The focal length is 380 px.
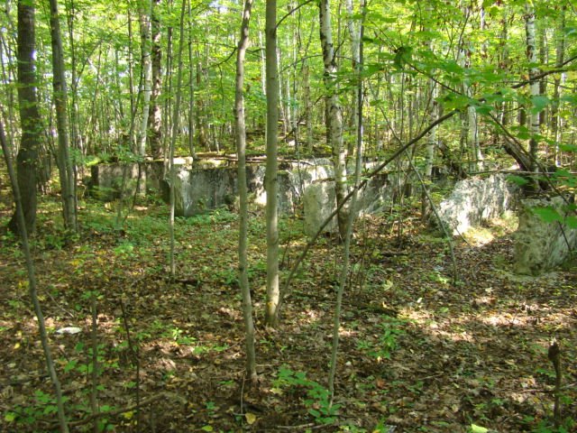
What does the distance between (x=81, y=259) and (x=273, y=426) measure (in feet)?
15.5

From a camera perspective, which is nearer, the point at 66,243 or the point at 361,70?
the point at 361,70

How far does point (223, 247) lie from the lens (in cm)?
741

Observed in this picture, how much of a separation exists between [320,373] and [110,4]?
11977 mm

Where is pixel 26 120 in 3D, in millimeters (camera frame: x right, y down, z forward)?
(-4509, -1653, 6551)

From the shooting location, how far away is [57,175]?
13.3m

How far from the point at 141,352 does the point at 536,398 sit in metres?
3.45

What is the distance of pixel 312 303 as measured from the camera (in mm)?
5078

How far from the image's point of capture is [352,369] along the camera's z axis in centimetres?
359

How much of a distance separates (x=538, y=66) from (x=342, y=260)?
15.0 ft

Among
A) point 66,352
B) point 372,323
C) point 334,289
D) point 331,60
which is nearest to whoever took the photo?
point 66,352

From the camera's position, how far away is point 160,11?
766 centimetres

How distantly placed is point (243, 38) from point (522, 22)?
401 inches

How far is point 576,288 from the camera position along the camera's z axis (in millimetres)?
5727

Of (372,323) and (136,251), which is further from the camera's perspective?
(136,251)

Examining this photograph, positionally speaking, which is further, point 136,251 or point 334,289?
point 136,251

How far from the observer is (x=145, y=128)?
38.6ft

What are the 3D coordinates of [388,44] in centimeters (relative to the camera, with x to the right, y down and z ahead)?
(93, -161, 357)

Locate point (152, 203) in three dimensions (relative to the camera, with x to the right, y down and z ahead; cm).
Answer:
(-395, -38, 1108)

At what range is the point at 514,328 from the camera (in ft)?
14.9

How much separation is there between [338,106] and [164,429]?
5806mm

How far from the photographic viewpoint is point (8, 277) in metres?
5.35

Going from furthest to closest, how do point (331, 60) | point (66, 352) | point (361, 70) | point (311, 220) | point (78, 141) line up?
point (78, 141) → point (311, 220) → point (331, 60) → point (66, 352) → point (361, 70)
